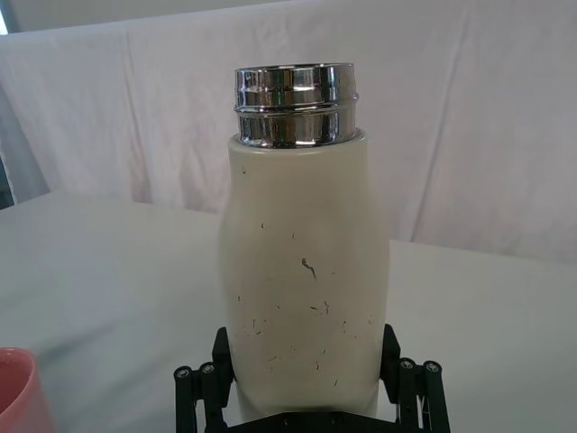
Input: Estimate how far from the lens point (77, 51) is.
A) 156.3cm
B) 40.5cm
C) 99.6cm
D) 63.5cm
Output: D
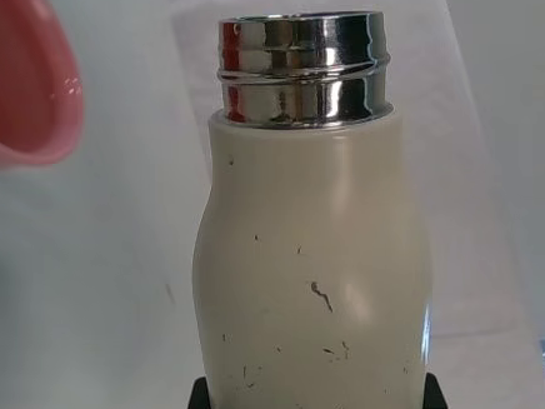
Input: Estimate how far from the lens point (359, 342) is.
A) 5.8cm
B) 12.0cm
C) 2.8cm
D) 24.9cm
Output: B
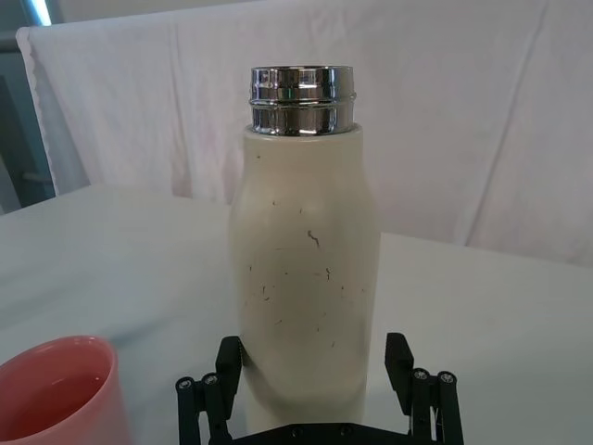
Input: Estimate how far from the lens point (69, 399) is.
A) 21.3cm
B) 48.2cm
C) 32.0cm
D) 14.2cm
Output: A
